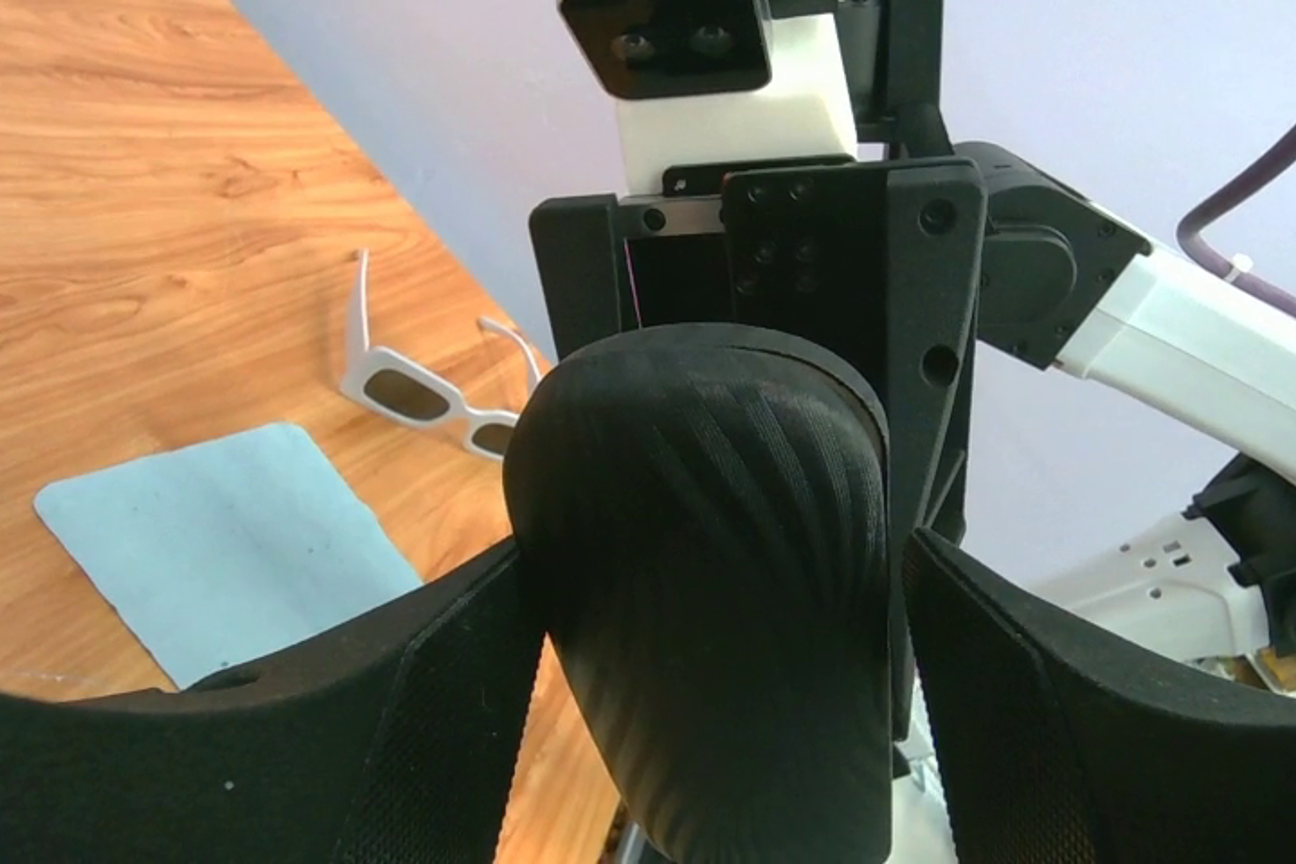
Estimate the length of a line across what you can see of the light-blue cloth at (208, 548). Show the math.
Actual span ≈ 12.7 cm
Edges: (100, 592), (351, 492)
Span in pixels = √((351 - 100)² + (592 - 492)²) = 270 px
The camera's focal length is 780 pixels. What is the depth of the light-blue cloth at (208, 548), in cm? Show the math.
Depth = focal length × actual span / span in pixels = 780 × 12.7 / 270 = 36.7 cm
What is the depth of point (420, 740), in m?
0.08
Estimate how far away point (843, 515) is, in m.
0.11
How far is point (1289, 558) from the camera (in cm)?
35.5
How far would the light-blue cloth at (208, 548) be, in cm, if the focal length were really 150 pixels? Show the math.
Depth = focal length × actual span / span in pixels = 150 × 12.7 / 270 = 7.1 cm
